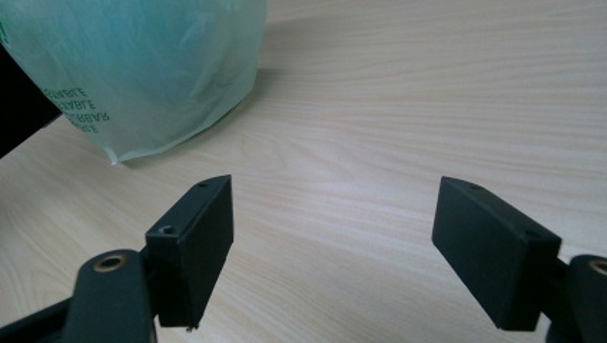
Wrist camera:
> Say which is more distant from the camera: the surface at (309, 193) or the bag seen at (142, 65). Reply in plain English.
The bag seen at (142, 65), I'd say.
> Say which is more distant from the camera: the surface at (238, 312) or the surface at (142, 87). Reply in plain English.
The surface at (142, 87), I'd say.
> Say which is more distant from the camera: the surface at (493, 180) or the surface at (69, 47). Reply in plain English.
The surface at (69, 47), I'd say.
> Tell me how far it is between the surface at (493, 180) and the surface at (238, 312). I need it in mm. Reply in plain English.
Around 155 mm.
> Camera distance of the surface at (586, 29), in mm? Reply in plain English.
It's roughly 217 mm from the lens.
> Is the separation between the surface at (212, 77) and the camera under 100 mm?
nope
